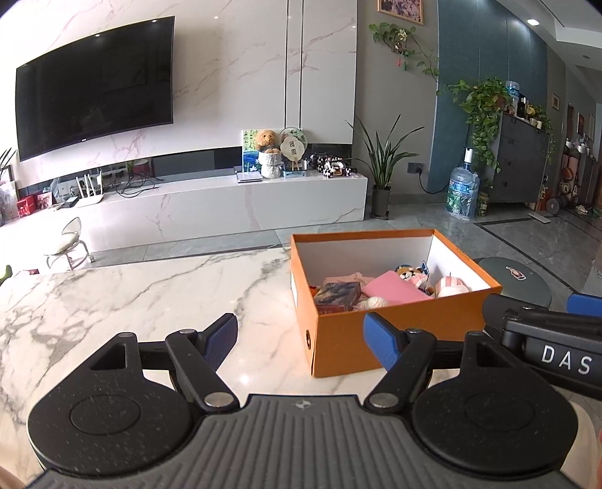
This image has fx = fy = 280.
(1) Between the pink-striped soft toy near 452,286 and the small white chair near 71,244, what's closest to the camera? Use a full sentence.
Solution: Of the two, the pink-striped soft toy near 452,286 and the small white chair near 71,244, the one nearest the camera is the pink-striped soft toy.
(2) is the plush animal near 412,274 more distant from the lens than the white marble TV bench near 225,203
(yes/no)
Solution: no
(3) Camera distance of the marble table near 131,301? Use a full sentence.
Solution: The picture puts the marble table near 131,301 at a depth of 47.6 cm.
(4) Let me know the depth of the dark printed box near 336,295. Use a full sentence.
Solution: Measured from the camera, the dark printed box near 336,295 is 39.4 cm away.
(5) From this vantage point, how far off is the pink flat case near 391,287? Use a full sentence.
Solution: Looking through the camera, the pink flat case near 391,287 is about 41.5 cm away.
